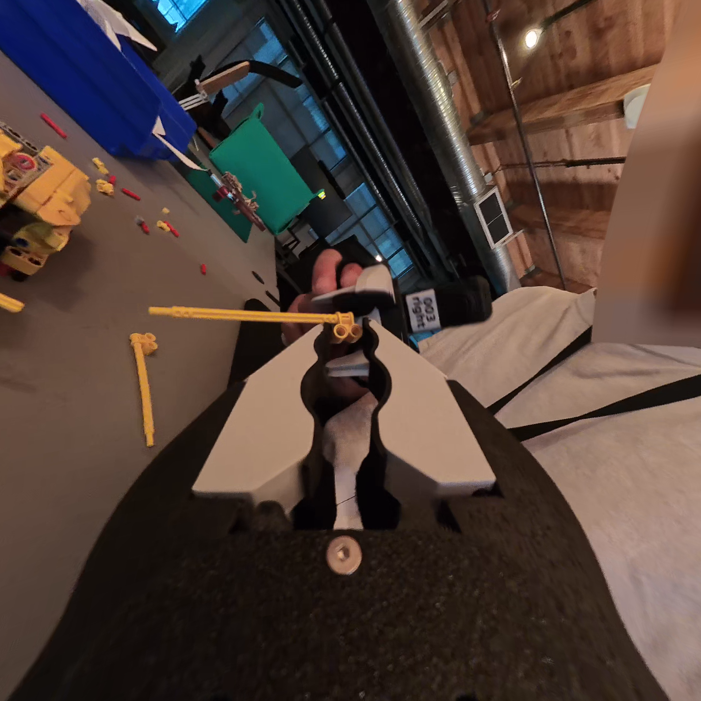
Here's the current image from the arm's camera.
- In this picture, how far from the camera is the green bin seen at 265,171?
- 126.8 cm or so.
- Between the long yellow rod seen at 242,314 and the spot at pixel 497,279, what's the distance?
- That's roughly 487.0 cm.
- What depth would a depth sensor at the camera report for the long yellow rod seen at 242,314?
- 12.9 cm, roughly.
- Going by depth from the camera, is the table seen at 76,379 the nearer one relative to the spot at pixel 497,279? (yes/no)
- Yes
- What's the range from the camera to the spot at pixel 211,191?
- Looks like 80.0 cm.
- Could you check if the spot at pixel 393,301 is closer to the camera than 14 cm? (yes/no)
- No
